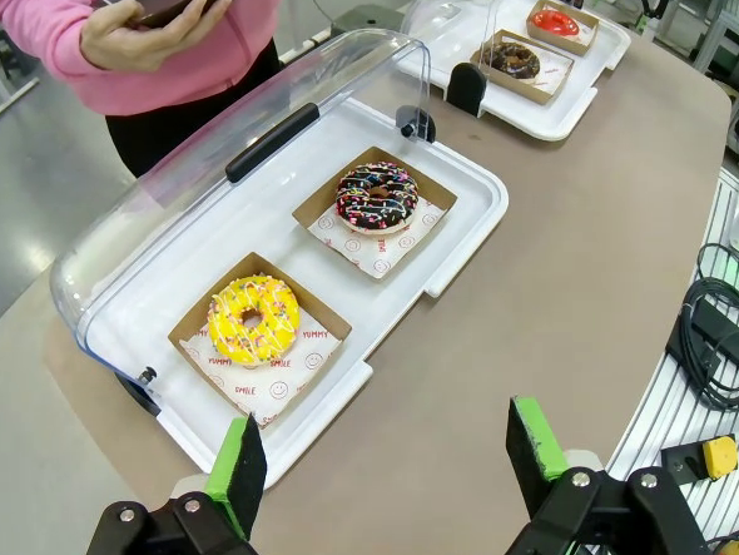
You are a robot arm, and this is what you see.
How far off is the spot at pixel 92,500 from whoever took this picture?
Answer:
1.082 metres
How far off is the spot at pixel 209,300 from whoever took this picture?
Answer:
0.453 metres
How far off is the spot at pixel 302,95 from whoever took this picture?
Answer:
0.358 metres
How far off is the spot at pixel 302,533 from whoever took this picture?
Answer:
0.371 metres
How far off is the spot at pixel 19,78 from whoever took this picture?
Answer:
2.247 metres
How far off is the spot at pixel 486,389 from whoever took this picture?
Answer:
0.437 metres
